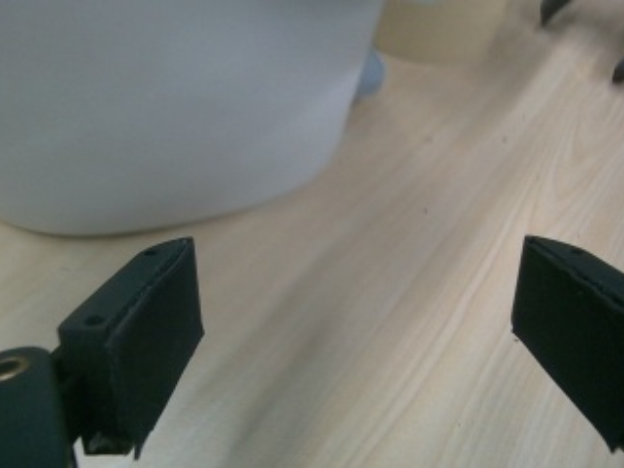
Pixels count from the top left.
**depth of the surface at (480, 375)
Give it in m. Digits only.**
0.180

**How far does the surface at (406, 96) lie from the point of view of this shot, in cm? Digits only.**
27.7

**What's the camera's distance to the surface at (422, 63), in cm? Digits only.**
29.9

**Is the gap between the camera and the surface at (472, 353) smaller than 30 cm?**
yes

